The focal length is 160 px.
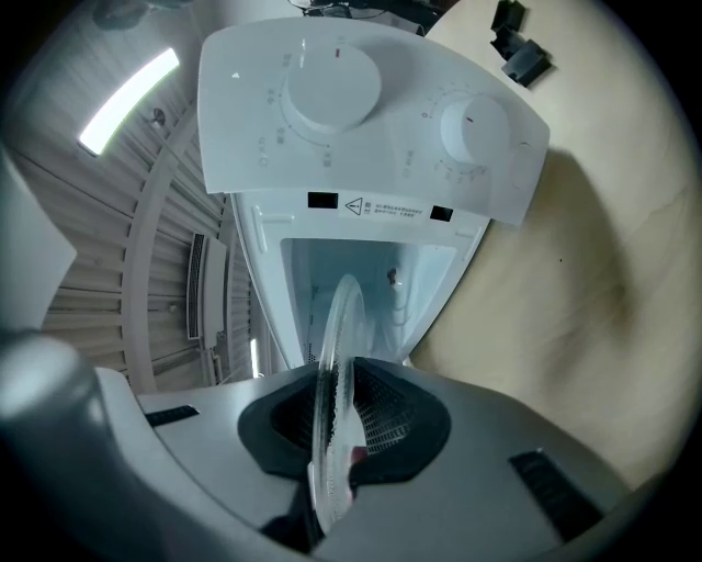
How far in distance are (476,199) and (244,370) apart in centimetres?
449.9

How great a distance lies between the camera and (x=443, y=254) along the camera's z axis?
0.602 feet

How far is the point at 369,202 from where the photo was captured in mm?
118

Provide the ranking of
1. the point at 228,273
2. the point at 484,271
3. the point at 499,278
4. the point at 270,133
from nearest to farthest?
1. the point at 270,133
2. the point at 499,278
3. the point at 484,271
4. the point at 228,273

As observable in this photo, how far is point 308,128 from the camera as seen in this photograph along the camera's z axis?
62mm

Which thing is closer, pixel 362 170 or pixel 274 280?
pixel 362 170

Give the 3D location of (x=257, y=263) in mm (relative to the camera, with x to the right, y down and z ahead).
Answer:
(-84, -13, 141)

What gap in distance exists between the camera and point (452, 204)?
9.5 centimetres

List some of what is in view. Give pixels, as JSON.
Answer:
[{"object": "clear glass turntable plate", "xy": [335, 328]}]

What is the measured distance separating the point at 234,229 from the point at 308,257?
3.170 m

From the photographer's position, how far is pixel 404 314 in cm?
30.4

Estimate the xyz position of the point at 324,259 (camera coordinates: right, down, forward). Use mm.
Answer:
(-66, -51, 439)

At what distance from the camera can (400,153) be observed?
73mm

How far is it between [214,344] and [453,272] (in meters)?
3.062

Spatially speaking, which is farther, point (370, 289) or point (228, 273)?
point (228, 273)

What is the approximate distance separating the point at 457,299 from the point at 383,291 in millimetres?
200

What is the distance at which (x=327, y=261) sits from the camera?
1.457 ft

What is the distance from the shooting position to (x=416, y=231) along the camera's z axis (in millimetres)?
139
